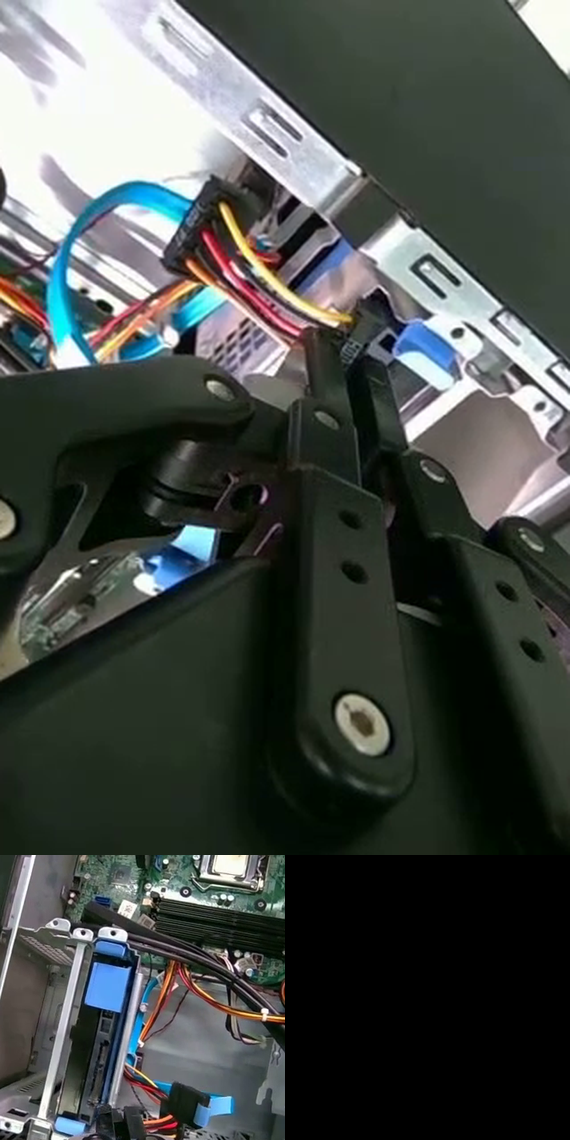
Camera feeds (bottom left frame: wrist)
<question>Camera-wise, the surface at (4, 1025) or the disk near (100, 1054), which is closer? Answer in a sentence.</question>
<answer>Between the disk near (100, 1054) and the surface at (4, 1025), the nearer to the camera turns out to be the disk near (100, 1054).</answer>
<question>What is the Euclidean distance between the surface at (66, 918) and the disk near (100, 1054)? Answer in a sentence.</question>
<answer>The straight-line distance between the surface at (66, 918) and the disk near (100, 1054) is 19.8 centimetres.</answer>
<question>Need depth of the surface at (155, 1074) from the camera. Answer in a sentence.</question>
<answer>The camera depth at the surface at (155, 1074) is 34.1 centimetres.</answer>
